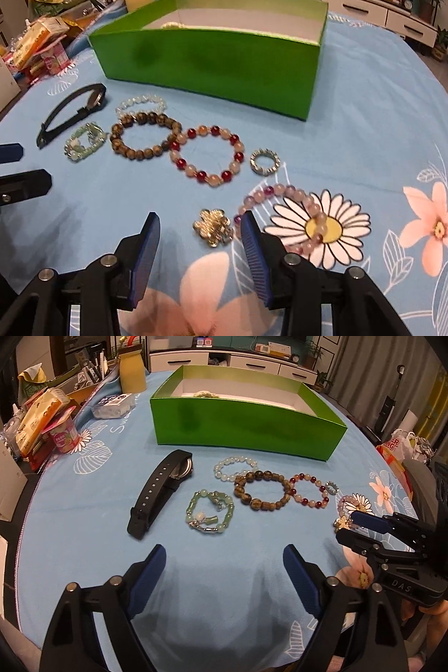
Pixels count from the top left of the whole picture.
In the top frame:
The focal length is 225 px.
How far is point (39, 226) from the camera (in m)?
0.154
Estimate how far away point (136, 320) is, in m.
0.106
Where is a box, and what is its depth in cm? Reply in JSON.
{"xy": [205, 70], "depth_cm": 19.8}
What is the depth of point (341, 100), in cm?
19.6
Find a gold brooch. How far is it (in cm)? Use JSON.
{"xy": [215, 227], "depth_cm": 12.7}
